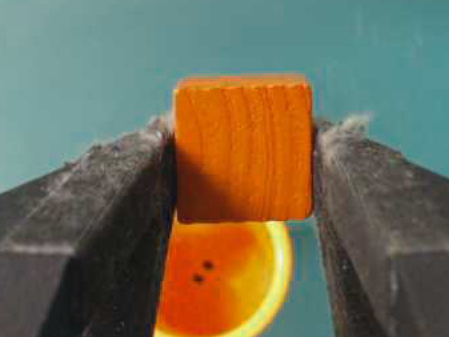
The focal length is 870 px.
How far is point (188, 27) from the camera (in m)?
0.365
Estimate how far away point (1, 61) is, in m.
0.359
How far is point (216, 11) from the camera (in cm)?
36.7
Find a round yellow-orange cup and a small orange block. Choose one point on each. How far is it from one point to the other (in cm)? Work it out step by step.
Round yellow-orange cup: at (228, 269), depth: about 31.0 cm
Small orange block: at (243, 125), depth: about 14.1 cm
Gap in the image plane: about 5.7 cm
Depth gap = 31.0 - 14.1 = 16.9 cm
Total distance = sqrt(gap in the image plane^2 + depth gap^2) = sqrt(5.7^2 + 16.9^2) = 17.8 cm
